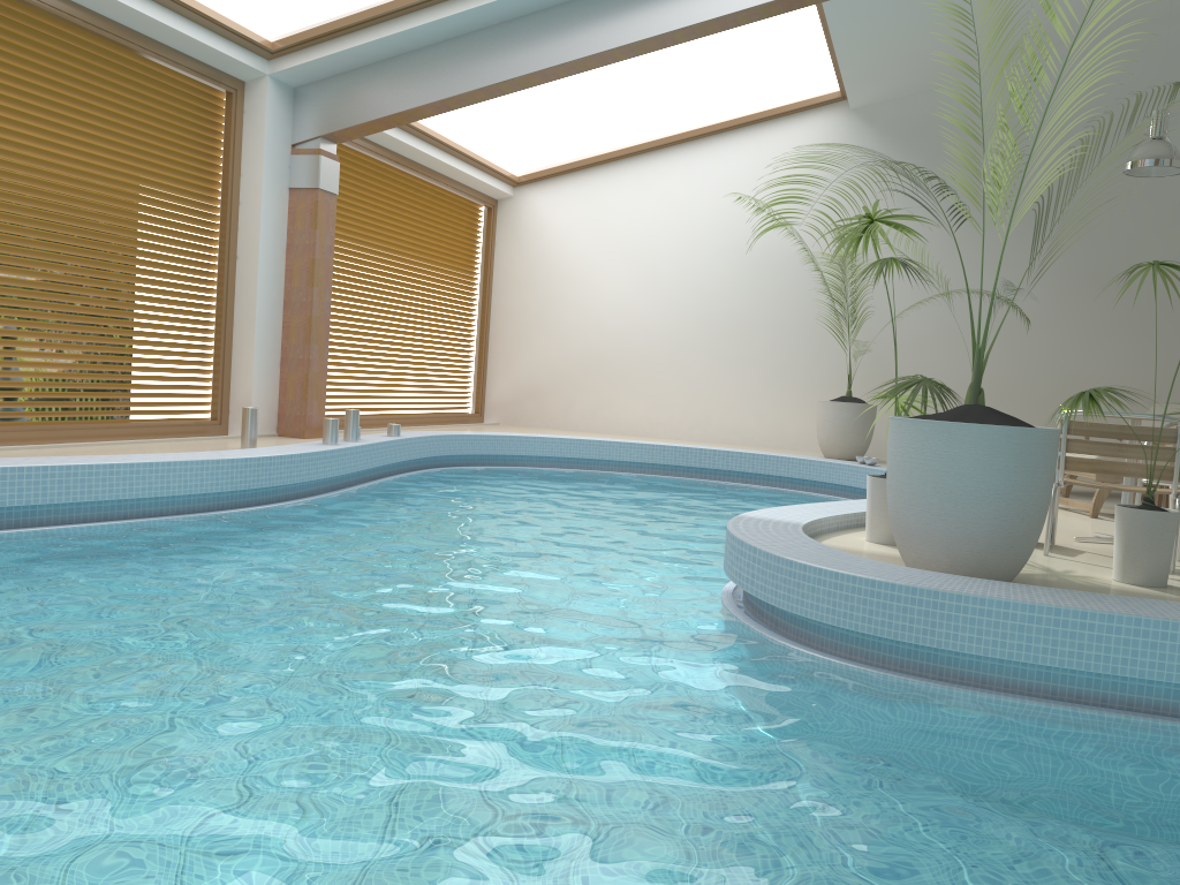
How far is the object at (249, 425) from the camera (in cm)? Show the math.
Edge pixels: (249, 406), (248, 448)
True span ~ 30.8 cm
Span in pixels = sqrt((249 - 248)**2 + (448 - 406)**2) = 42 px
Focal length ~ 1020 px
Depth = focal length * true span / span in pixels = 1020 * 30.8 / 42 = 748.0 cm
